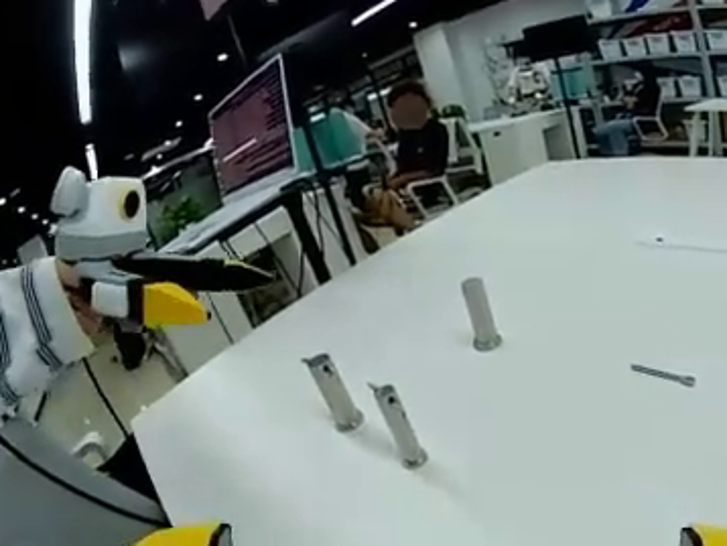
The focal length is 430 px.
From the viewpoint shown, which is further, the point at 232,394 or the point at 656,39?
the point at 656,39

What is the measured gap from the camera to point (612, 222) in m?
0.553

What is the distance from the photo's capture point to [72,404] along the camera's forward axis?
3.309 m

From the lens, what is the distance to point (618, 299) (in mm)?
365

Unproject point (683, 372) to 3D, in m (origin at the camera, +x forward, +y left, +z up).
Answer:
(0.241, -0.228, -0.065)

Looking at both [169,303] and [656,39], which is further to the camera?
[656,39]

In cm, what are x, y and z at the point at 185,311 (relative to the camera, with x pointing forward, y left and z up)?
(24.3, 10.7, -1.9)

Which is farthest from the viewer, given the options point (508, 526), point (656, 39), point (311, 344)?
point (656, 39)

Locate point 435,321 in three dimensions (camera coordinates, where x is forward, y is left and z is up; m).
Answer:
(0.458, -0.078, -0.052)

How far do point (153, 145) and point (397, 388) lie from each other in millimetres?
6063

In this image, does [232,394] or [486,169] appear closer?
[232,394]

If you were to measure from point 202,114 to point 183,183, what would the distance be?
95.6 centimetres

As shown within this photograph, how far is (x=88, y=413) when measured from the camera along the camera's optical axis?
2917mm

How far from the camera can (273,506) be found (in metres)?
0.281

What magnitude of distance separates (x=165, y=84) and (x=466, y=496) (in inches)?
212.58

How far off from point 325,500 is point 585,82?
4185mm

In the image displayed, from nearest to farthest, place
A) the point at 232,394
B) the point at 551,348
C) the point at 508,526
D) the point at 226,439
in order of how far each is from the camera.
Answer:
the point at 508,526
the point at 551,348
the point at 226,439
the point at 232,394

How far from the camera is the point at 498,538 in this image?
0.626ft

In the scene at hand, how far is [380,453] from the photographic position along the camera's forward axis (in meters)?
0.295

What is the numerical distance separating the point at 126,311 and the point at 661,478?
0.340 m

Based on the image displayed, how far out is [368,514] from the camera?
0.244 metres

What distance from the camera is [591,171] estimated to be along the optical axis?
0.883 metres

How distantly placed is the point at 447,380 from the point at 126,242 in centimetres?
29.5
